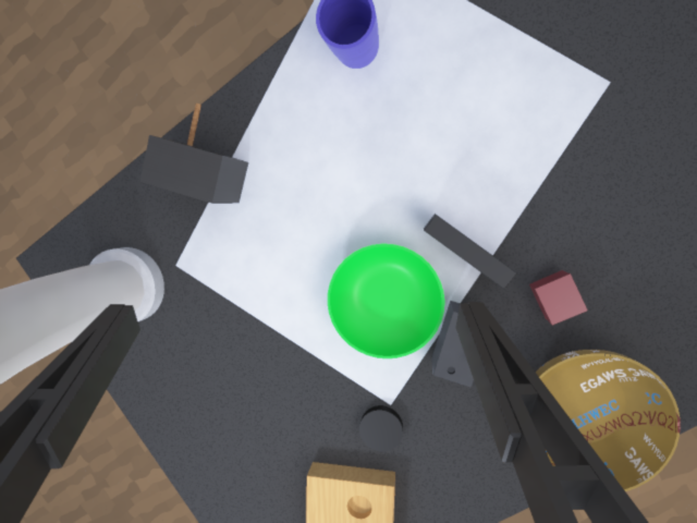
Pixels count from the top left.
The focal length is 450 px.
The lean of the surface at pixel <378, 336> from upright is 48°.
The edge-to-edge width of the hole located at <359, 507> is 2.8 centimeters.
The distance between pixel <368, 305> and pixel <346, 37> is 28.0 centimeters.
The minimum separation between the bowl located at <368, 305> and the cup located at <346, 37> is 17.7 centimeters.
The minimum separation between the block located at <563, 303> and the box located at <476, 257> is 2.7 centimeters.
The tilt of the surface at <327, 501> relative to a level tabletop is 0°.
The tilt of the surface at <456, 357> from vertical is 90°.
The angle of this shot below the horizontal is 78°.
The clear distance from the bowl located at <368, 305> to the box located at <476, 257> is 2.2 centimeters.
